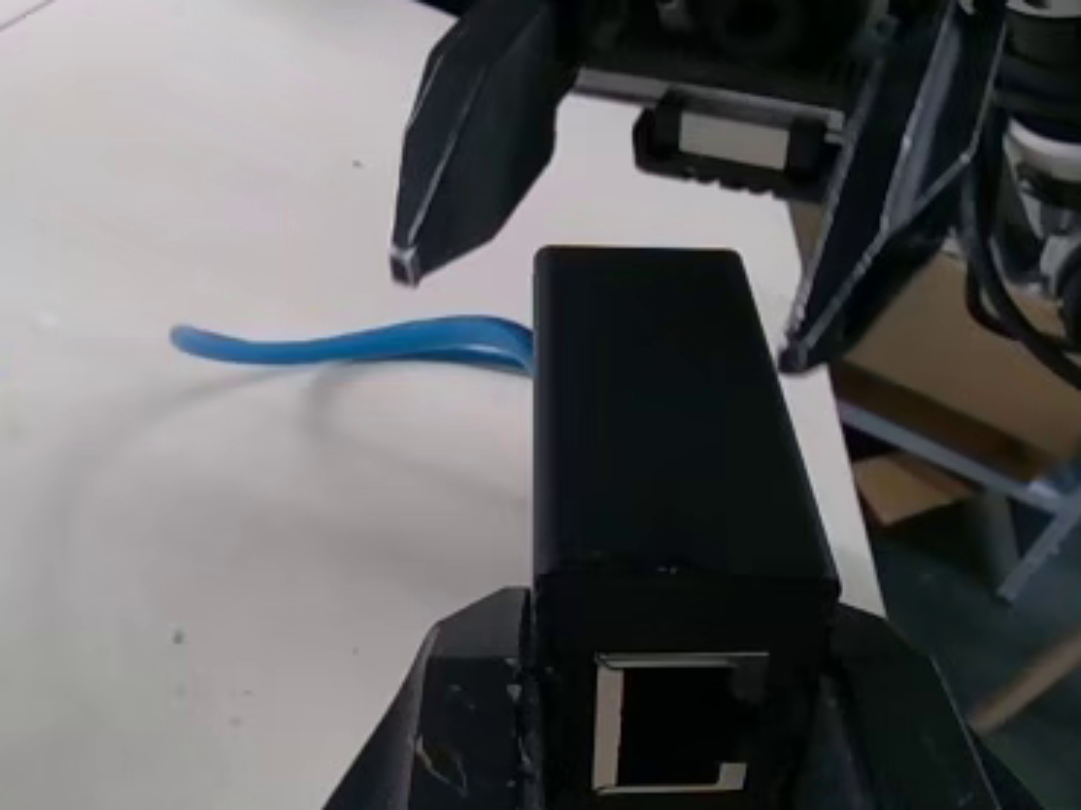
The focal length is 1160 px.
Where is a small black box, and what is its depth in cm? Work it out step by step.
Pixel: (686, 584)
Edges: (534, 641), (826, 641)
Size in the image = 826 - 534 = 292 px
Real size ~ 2.0 cm
Distance from the camera = focal length * real size / size in the image = 1160 * 2.0 / 292 = 7.9 cm
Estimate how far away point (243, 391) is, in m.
0.344
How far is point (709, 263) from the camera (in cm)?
12.2
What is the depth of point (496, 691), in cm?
7.7
